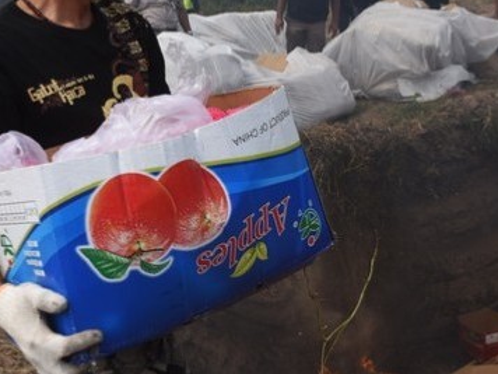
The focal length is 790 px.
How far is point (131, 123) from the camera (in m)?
1.556
